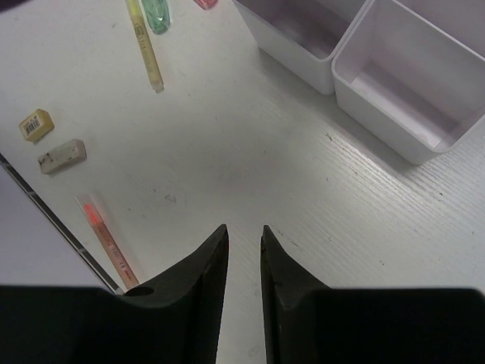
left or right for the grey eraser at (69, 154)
Left
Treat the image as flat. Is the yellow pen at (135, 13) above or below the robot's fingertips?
Above
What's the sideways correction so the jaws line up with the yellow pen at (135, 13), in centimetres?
Left 12.3cm
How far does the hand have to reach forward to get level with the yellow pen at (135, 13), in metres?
0.276m
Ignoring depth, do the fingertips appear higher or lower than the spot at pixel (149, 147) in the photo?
Lower
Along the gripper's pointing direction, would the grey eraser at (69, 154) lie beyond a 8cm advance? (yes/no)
Yes
